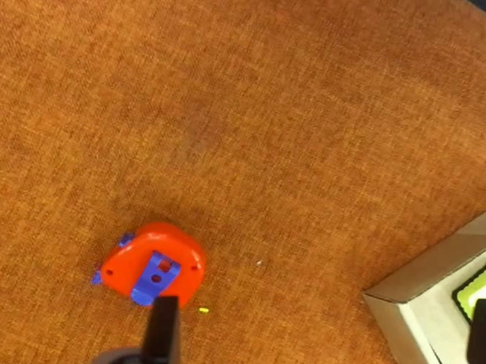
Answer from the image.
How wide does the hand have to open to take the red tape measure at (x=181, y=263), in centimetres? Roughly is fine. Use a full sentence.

From the image, the width of the red tape measure at (x=181, y=263) is estimated at 6 cm.

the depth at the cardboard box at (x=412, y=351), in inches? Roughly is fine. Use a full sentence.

Along the camera's viewing axis, the cardboard box at (x=412, y=351) is 14 in out.

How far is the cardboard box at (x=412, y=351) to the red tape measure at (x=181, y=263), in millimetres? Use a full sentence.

A string stretched from the cardboard box at (x=412, y=351) to the red tape measure at (x=181, y=263) would measure 169 mm.

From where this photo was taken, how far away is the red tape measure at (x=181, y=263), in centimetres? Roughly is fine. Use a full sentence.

Looking through the camera, the red tape measure at (x=181, y=263) is about 33 cm away.

